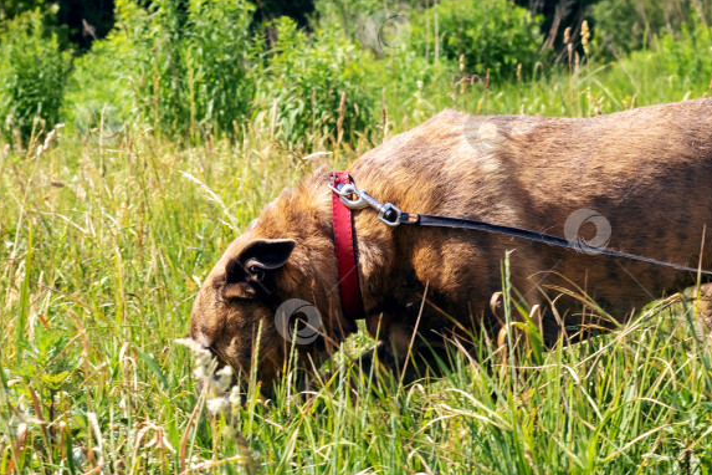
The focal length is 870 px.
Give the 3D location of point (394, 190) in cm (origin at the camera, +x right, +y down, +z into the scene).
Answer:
(15, -18, 328)

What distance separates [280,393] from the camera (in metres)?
3.02

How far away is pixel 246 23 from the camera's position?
843cm

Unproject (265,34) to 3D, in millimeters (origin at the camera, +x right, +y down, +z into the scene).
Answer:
(-925, -2073, 8869)

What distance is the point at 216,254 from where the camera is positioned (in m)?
4.46

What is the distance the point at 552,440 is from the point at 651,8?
36.9 metres

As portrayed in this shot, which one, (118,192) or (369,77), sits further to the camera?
(369,77)

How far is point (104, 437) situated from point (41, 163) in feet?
15.1

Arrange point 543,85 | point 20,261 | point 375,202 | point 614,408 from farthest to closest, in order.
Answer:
point 543,85 > point 20,261 > point 375,202 > point 614,408

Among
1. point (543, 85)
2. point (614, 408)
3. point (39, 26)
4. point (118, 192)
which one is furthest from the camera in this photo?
point (39, 26)

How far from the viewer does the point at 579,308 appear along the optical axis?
3.36 m

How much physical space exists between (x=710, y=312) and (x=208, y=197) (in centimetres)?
241

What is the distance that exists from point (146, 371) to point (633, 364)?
173cm

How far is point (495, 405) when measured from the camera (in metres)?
2.56

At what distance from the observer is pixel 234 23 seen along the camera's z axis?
27.9 feet

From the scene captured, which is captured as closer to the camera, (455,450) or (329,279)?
(455,450)

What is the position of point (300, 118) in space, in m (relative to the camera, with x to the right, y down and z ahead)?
(-0.46, -0.99, 7.22)

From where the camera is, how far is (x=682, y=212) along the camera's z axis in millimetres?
3272

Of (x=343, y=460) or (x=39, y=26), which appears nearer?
(x=343, y=460)

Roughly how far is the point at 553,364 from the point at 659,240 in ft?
3.41

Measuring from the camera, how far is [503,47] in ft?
40.8

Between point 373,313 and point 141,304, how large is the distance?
100 cm

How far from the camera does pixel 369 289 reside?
128 inches
